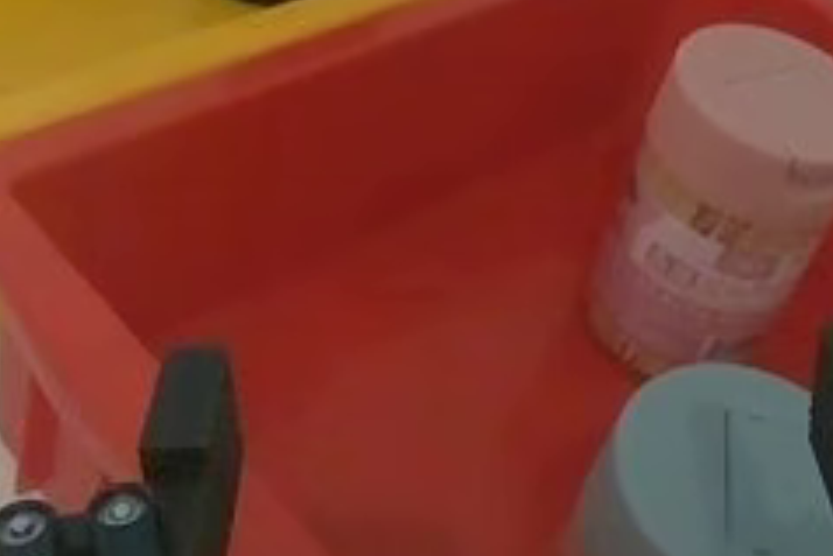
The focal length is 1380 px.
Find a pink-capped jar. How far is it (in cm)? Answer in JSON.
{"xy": [764, 127], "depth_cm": 30.0}
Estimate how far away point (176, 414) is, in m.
0.161
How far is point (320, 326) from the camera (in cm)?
32.9
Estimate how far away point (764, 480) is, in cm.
22.0
